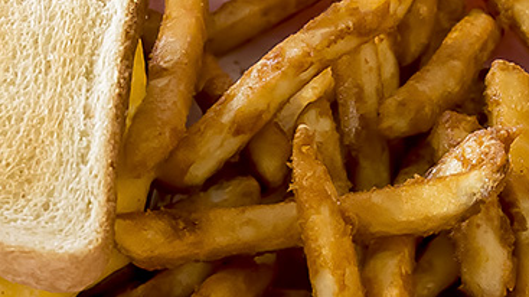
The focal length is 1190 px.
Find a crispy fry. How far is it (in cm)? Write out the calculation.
Pixel: (283, 218)
Edges: (120, 250), (503, 173)
Size in the image = √((503 − 120)² + (250 − 173)²) = 391 px
True size ≈ 7.9 cm
Depth = focal length × true size ÷ size in the image = 1190 × 7.9 ÷ 391 = 24.0 cm
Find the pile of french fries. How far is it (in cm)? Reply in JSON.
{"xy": [374, 278], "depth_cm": 24.5}
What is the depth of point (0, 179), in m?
0.257
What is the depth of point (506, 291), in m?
0.251
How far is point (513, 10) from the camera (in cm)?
29.8
